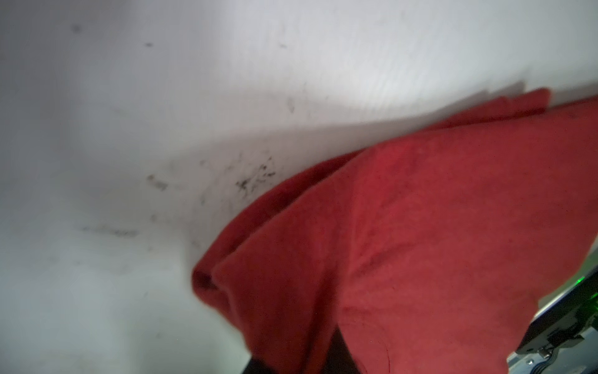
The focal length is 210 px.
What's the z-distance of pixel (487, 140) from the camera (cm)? Roughly 8.7 centimetres.
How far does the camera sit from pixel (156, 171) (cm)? Roughly 8.0 centimetres.
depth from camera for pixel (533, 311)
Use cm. Roughly 19.4 centimetres.
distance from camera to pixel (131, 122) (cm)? Roughly 7.1 centimetres.
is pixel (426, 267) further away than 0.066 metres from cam Yes.
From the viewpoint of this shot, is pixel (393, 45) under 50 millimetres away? No.
